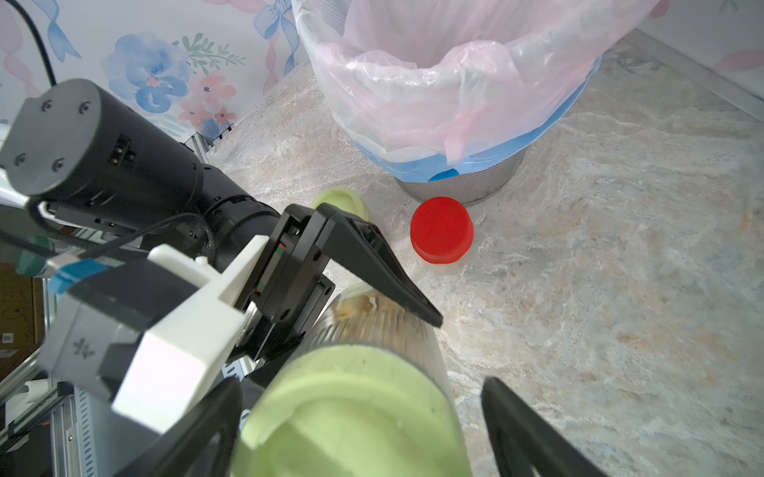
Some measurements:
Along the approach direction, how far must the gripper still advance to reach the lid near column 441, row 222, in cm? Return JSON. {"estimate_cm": 21.5}
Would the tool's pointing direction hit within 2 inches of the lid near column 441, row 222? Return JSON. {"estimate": false}
